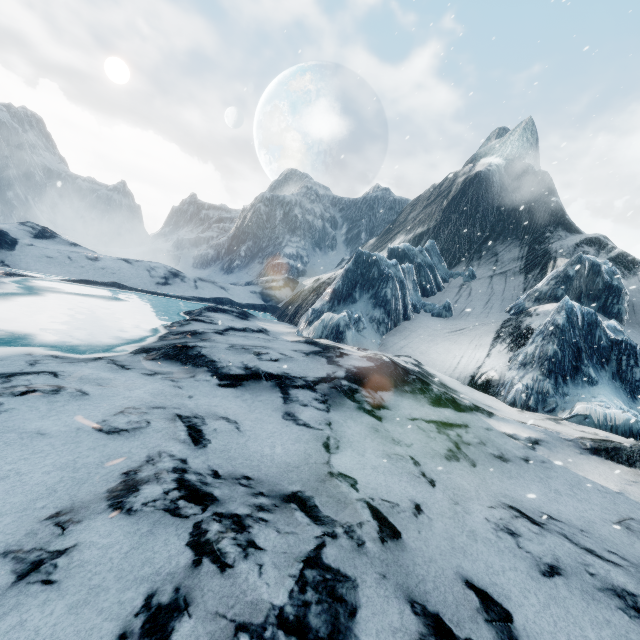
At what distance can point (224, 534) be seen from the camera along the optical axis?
11.3 ft

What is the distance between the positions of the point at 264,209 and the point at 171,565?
234 feet

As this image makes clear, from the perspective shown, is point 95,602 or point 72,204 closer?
point 95,602

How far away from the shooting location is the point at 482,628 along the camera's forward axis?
11.1ft

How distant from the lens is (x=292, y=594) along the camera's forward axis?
9.64 feet

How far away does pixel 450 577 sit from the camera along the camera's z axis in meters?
3.98

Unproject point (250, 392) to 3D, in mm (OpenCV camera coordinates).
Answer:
(-1902, 1984, 8758)

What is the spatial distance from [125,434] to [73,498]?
5.27ft

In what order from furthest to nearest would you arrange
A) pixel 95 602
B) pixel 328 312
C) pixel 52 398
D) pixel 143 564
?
pixel 328 312
pixel 52 398
pixel 143 564
pixel 95 602

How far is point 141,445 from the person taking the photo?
16.9ft

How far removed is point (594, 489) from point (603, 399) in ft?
27.7

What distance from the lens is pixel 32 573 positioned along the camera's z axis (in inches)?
110

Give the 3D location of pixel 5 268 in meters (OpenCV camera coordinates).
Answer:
(-26.20, -4.29, 26.66)

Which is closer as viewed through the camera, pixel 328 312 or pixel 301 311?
pixel 328 312

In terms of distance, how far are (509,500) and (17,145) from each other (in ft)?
323

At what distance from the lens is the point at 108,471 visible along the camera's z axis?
4406 mm

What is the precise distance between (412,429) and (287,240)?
60815 millimetres

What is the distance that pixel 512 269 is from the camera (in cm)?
3194

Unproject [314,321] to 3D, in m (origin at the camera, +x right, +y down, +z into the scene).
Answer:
(-0.41, 0.11, 23.77)

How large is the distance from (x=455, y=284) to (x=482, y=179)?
722 inches

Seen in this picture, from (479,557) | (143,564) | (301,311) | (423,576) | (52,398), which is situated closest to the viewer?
(143,564)

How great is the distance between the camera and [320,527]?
13.2 feet

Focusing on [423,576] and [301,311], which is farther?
[301,311]
